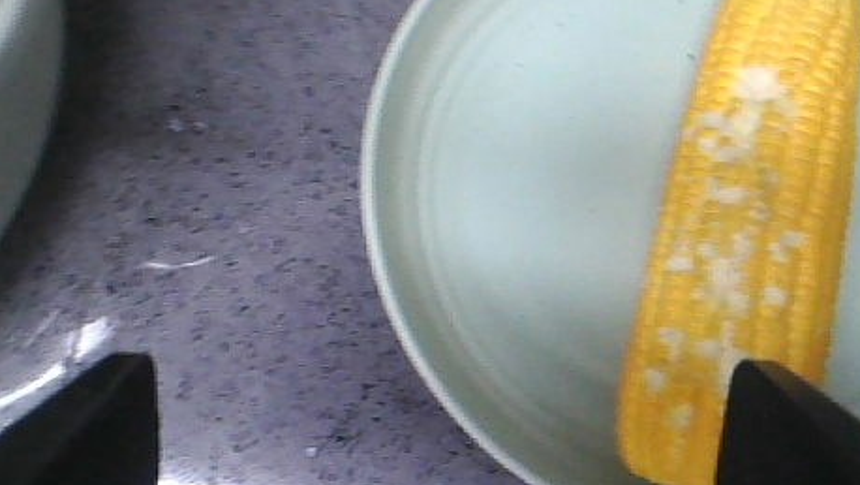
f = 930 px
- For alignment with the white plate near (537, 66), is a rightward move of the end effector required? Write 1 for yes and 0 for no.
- 1
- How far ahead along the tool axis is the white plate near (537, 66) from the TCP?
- around 19.1 cm
